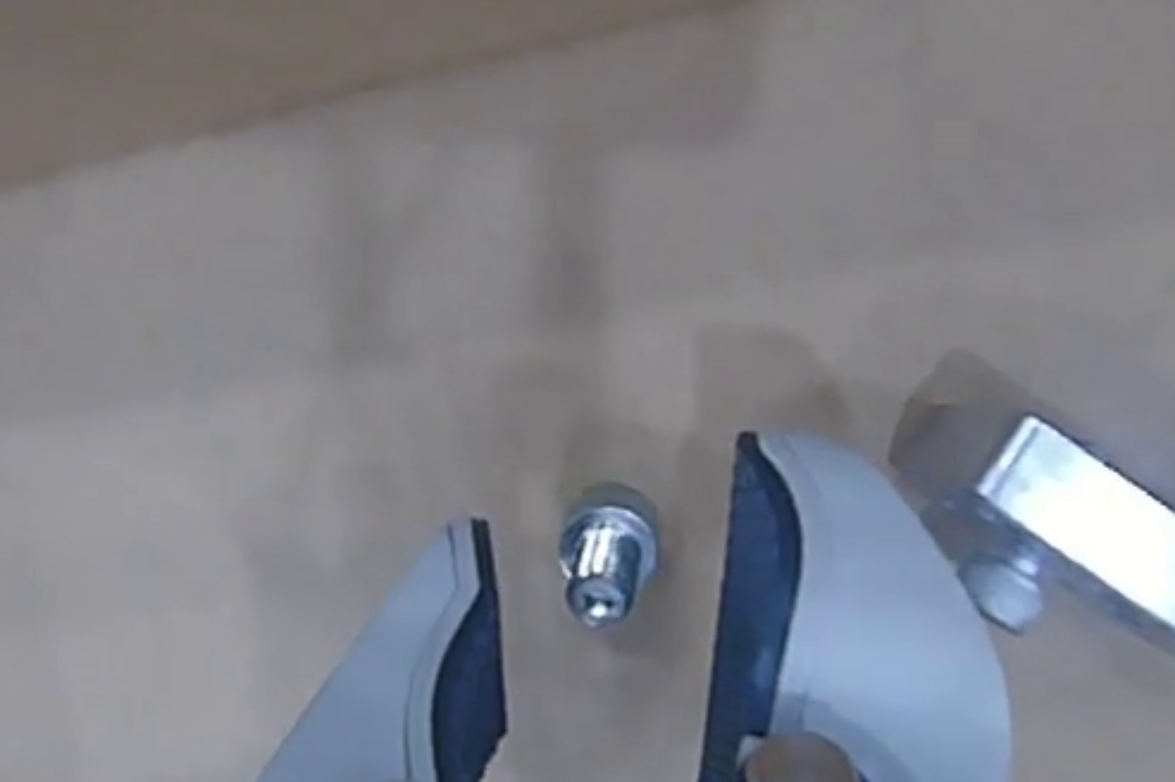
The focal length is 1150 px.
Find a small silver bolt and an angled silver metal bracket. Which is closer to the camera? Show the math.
Small silver bolt: at (608, 566), depth ≈ 13.8 cm
Angled silver metal bracket: at (1149, 528), depth ≈ 11.5 cm
Comparison: 11.5 < 13.8
Closer: angled silver metal bracket
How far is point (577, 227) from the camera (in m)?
0.133
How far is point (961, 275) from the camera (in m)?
0.131
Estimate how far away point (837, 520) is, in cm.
10.4
